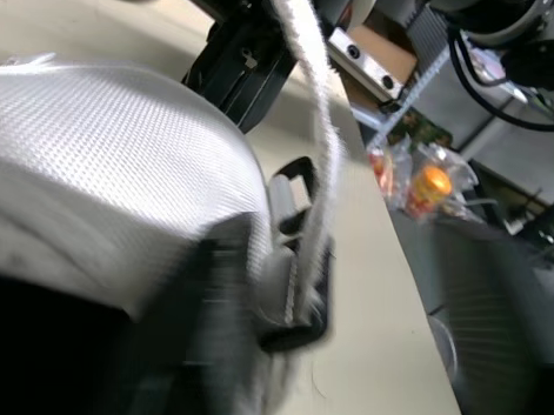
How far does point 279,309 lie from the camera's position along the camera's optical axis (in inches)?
3.43

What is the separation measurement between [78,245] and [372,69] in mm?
141

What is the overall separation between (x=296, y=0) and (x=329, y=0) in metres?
0.103

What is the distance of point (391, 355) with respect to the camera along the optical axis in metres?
0.178

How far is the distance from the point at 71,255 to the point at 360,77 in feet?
0.459

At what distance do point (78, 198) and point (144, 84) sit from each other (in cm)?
4.5

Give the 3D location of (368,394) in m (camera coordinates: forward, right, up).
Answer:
(0.159, 0.032, -0.064)

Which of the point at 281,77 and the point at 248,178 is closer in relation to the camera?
the point at 248,178

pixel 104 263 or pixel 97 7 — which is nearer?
pixel 104 263

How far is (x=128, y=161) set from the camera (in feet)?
0.293

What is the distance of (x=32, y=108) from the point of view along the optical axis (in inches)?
3.35

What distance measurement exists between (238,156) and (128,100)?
0.098ft

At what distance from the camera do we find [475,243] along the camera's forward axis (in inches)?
3.05

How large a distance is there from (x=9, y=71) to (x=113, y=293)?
0.050m

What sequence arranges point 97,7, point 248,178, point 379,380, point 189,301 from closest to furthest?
point 189,301 < point 248,178 < point 379,380 < point 97,7

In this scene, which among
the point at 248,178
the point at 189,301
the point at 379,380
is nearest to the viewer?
the point at 189,301

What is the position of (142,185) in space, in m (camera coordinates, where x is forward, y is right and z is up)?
(0.088, -0.025, 0.004)

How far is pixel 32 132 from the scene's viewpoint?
0.080 m

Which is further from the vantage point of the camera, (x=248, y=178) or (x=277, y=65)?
(x=277, y=65)

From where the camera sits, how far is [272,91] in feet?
0.556

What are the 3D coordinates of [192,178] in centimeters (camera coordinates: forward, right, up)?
(10.1, -1.8, 0.6)

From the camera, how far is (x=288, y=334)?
85 millimetres

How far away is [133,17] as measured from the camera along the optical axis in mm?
246
